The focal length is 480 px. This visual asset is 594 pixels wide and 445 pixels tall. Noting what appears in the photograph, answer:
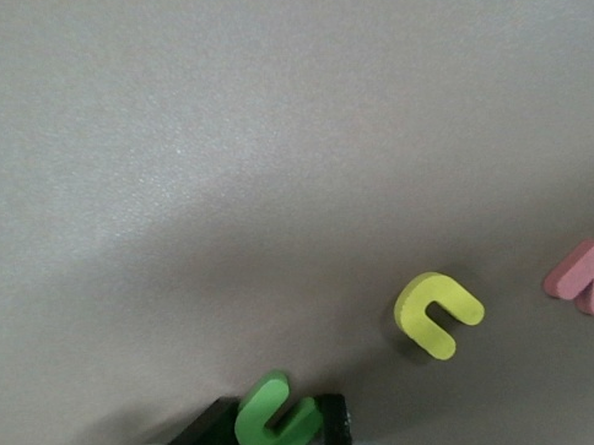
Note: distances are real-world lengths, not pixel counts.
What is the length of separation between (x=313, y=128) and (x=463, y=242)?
0.201 ft

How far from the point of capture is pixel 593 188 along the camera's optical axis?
6.25 inches

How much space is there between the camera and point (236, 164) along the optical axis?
5.84 inches

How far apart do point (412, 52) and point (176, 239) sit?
0.313 feet

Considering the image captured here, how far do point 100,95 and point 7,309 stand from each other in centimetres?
7.1

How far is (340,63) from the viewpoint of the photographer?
0.15 m

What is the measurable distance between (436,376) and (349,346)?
0.03 m

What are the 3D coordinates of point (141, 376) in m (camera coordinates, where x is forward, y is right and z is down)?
(0.147, -0.049, 0.048)

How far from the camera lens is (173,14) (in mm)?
146

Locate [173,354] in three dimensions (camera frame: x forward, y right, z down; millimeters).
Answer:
(148, -39, 42)

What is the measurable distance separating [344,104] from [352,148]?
1.4 cm

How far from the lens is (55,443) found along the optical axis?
14.5 centimetres

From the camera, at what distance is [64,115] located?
0.14 meters

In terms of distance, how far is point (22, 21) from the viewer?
142 mm

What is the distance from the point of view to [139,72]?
0.14 m

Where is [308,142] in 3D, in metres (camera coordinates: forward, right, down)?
(0.150, 0.004, -0.025)

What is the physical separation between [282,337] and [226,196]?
0.158 ft

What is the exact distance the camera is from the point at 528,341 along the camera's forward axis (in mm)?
158
